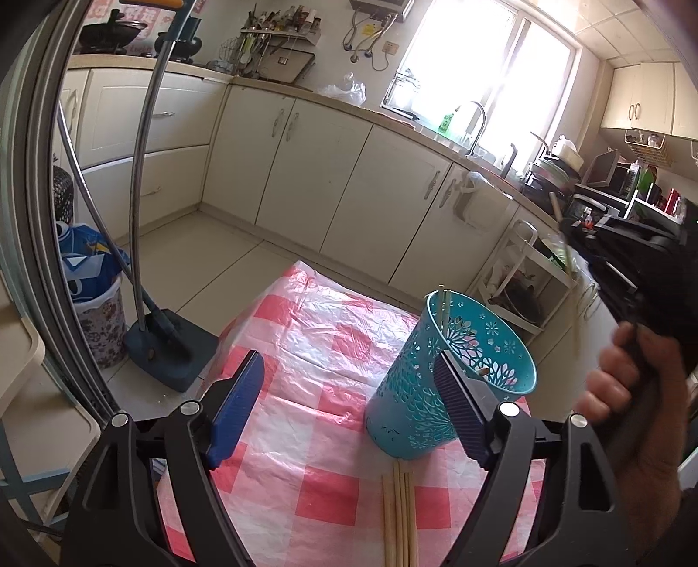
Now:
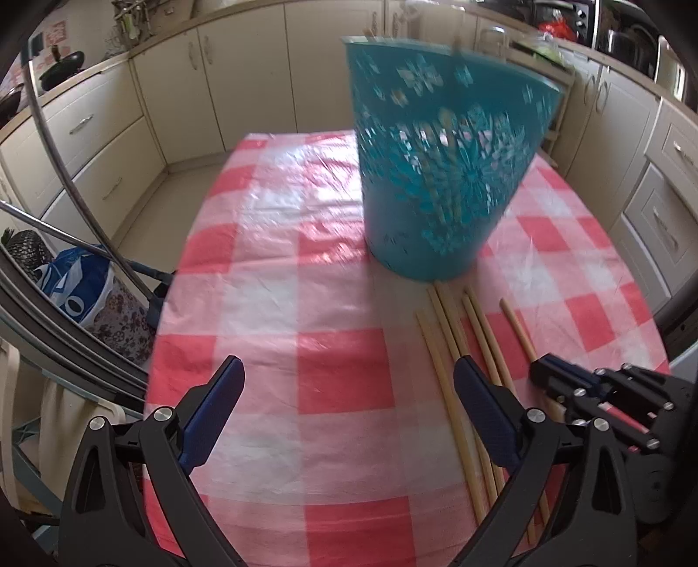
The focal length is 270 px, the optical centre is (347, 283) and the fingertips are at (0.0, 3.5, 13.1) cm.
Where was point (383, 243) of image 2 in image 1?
[380, 428]
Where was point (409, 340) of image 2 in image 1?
[373, 490]
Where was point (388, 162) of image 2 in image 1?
[412, 399]
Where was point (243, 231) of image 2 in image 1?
[281, 370]
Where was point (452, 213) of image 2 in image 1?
[432, 434]
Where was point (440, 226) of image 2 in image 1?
[421, 437]
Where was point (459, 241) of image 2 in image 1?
[427, 445]
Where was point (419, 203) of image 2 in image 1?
[416, 423]
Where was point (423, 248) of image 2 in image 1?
[404, 442]
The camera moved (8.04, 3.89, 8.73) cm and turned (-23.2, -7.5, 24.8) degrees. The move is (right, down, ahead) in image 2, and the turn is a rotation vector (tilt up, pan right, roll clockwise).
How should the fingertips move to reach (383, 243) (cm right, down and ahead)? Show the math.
Match in image 1: (380, 428)
Lens distortion: too large to triangulate
Estimated depth ≈ 19.1 cm
Right of the camera = (x - centre x) × depth / focal length = (383 - 347) × 19.1 / 270 = 2.5 cm
Down from the camera = (y - centre y) × depth / focal length = (243 - 283) × 19.1 / 270 = -2.8 cm
Offset = (right, down, depth) - fingertips = (2.5, -2.8, 19.1) - (0.0, 3.5, 13.1) = (2.5, -6.3, 6.0) cm
Would closing now pinch that exact spot? no
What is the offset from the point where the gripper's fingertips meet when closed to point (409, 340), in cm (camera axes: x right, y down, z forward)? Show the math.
Match in image 1: (373, 490)
Lens distortion: too large to triangulate
Estimated depth ≈ 17.2 cm
Right of the camera ≈ 4.2 cm
Down from the camera ≈ 3.8 cm
Offset = (right, down, depth) - fingertips = (4.2, 3.8, 17.2) - (0.0, 3.5, 13.1) = (4.2, 0.3, 4.1) cm
Would closing now pinch that exact spot? no
